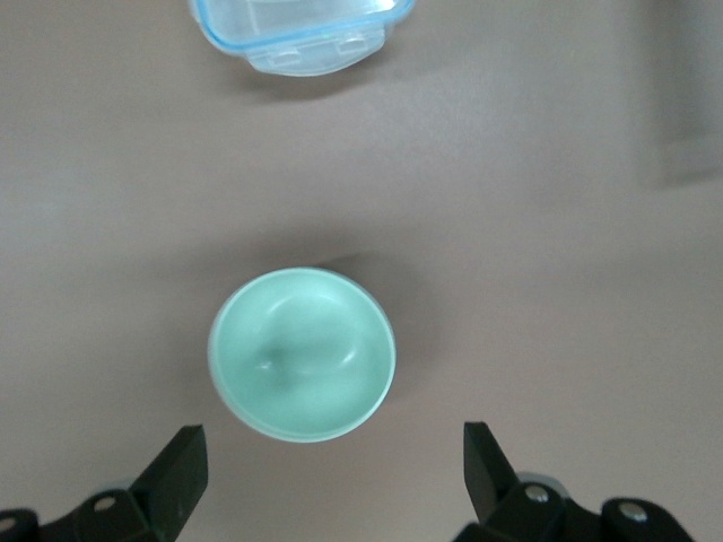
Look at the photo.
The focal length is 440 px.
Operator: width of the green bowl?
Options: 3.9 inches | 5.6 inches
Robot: 5.6 inches
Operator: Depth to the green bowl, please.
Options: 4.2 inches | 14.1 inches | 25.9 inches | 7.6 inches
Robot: 14.1 inches
